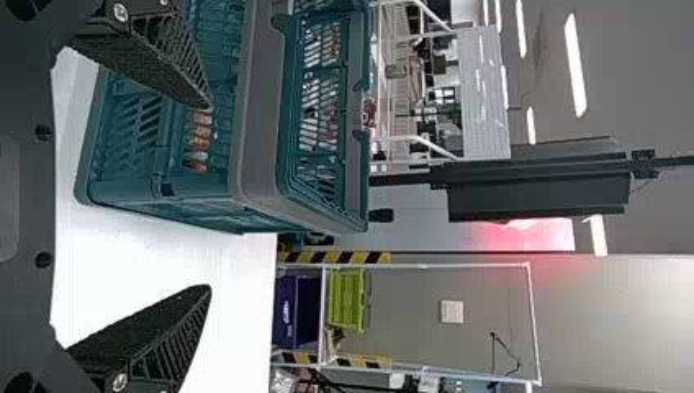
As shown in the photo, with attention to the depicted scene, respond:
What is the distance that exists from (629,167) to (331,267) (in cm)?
147.9

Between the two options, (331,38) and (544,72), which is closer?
(331,38)

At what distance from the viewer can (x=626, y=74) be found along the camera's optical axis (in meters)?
3.157

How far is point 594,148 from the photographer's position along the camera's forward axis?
1.496m

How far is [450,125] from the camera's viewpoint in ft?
30.289

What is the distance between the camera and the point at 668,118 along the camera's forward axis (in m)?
2.566

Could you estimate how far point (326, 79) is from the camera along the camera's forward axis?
66.3 centimetres

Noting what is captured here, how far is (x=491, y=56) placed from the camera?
65.19 inches

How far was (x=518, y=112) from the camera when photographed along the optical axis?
270.37 inches

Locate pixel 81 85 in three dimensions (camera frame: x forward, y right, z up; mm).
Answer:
(395, -304, 122)

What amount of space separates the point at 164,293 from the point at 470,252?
1.990 m

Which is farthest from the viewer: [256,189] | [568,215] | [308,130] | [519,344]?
[519,344]

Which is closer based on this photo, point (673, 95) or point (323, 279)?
point (323, 279)

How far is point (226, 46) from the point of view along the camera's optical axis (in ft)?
1.256

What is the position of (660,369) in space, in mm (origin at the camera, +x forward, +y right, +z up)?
(1782, 1553, -879)

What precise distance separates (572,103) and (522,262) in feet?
10.820

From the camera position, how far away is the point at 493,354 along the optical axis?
1990 millimetres

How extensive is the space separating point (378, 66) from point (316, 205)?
142.8cm

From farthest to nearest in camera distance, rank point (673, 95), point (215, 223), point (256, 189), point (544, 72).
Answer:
1. point (544, 72)
2. point (673, 95)
3. point (215, 223)
4. point (256, 189)

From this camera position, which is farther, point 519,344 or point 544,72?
point 544,72

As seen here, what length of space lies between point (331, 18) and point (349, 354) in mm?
2033

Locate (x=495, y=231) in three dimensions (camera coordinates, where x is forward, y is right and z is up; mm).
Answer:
(2198, 885, -228)

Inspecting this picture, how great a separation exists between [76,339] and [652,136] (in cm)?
361.6
